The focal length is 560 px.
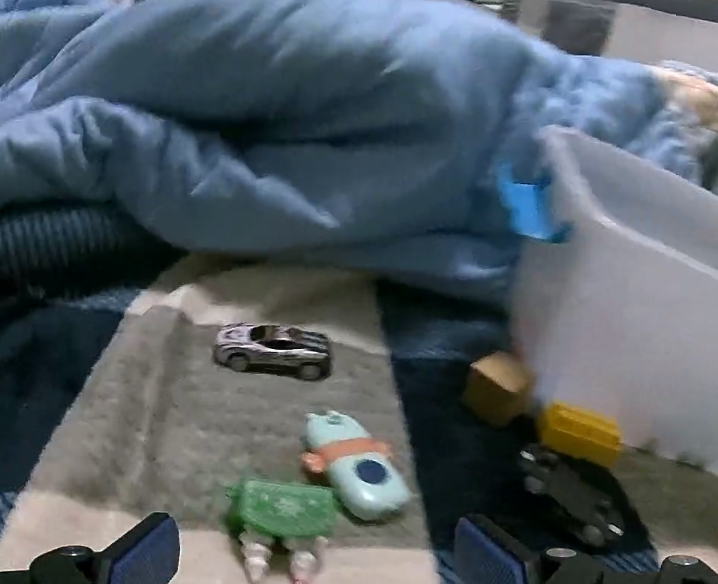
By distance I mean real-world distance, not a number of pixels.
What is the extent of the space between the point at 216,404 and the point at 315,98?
0.192 meters

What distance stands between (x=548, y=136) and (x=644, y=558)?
263 mm

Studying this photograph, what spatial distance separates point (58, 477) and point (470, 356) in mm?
258

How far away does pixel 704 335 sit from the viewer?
262mm

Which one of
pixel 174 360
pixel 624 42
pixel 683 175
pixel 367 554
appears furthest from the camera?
pixel 624 42

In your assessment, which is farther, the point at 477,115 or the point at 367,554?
the point at 477,115

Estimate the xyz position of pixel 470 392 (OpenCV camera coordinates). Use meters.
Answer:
(0.064, 0.055, 0.310)

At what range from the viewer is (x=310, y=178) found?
1.111 feet

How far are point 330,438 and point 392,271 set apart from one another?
160mm

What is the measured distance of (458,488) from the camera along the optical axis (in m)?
0.248

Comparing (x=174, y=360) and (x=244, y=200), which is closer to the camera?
(x=174, y=360)

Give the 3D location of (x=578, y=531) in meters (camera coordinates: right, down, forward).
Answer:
(0.106, 0.108, 0.233)

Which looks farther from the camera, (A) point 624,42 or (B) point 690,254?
(A) point 624,42

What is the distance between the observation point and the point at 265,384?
0.917 ft

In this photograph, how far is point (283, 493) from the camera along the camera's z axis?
0.627 ft

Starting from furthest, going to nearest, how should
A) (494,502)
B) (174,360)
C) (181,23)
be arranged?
(181,23)
(174,360)
(494,502)

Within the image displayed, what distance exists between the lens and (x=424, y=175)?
32.7cm

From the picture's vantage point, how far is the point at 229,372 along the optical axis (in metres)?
0.281

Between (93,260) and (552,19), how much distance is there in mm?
1308

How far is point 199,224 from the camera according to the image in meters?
0.330

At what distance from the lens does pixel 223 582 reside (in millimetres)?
170

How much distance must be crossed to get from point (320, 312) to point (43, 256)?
175 mm

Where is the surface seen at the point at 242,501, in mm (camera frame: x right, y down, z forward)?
(-41, 73, 184)
